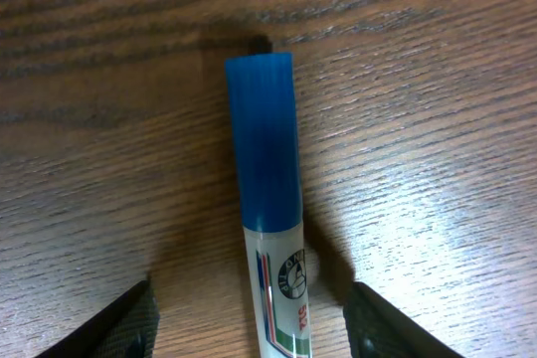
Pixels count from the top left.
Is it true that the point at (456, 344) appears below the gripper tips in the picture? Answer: Yes
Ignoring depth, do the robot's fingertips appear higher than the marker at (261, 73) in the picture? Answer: No
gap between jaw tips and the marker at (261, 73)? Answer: Approximately 63mm
